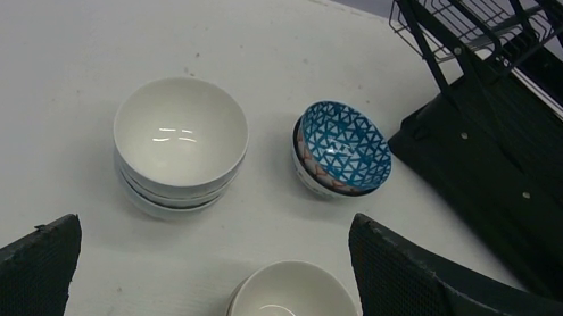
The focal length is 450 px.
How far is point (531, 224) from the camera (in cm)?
50.7
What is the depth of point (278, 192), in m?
0.520
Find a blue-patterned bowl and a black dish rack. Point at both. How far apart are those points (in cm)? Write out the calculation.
Blue-patterned bowl: pixel (347, 152), depth ≈ 54.3 cm
Black dish rack: pixel (502, 135), depth ≈ 49.8 cm
Difference across the image ≈ 16.6 cm
Depth difference = 54.3 - 49.8 = 4.5 cm
Total distance = √(difference across the image² + depth difference²) = √(16.6² + 4.5²) = 17.2 cm
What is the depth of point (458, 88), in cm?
51.8
